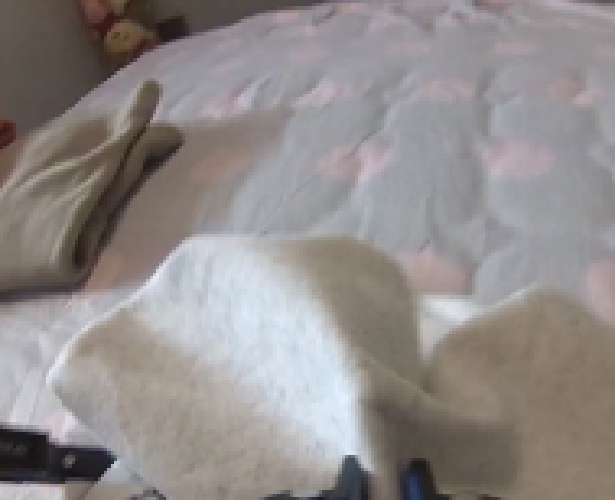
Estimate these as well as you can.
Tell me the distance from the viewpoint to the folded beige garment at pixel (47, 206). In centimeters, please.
51 cm.

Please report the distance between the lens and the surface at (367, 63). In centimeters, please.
73 cm.

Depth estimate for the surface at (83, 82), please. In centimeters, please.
200 cm.

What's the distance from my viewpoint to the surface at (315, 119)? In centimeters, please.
61 cm.

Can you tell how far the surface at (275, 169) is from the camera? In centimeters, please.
54 cm.

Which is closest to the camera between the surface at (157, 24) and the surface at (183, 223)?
The surface at (183, 223).

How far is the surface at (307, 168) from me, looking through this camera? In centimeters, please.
53 cm.

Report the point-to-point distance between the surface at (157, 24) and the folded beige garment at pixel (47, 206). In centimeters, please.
190 cm.

